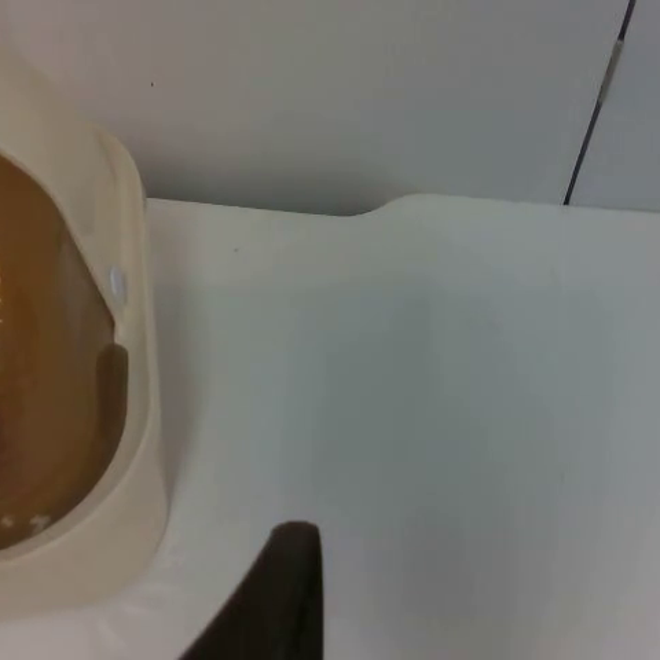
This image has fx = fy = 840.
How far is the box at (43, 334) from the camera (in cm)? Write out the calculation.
Physical size ~ 25.7 cm
Edges: (43, 79), (43, 609)
Size in the image = 609 - 79 = 530 px
Distance from the camera = focal length * physical size / size in the image = 840 * 25.7 / 530 = 40.7 cm
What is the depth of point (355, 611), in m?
0.461
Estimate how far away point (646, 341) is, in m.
0.553
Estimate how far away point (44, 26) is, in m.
0.524
